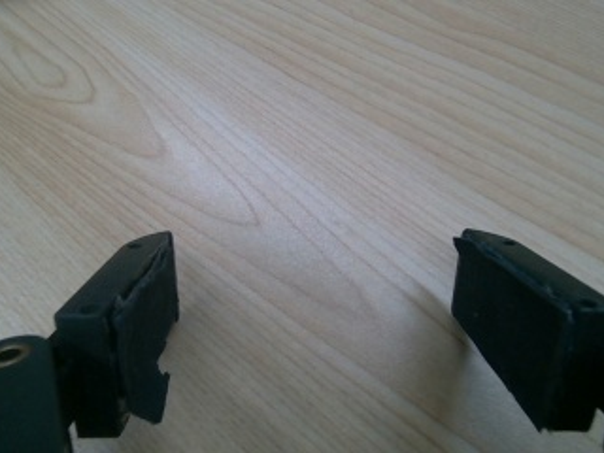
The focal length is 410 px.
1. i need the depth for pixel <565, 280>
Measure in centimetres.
6.8 centimetres.
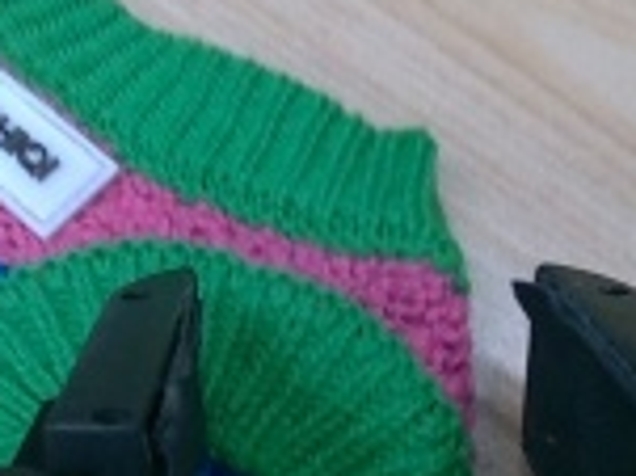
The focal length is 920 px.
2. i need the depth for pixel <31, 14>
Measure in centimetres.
13.1 centimetres.
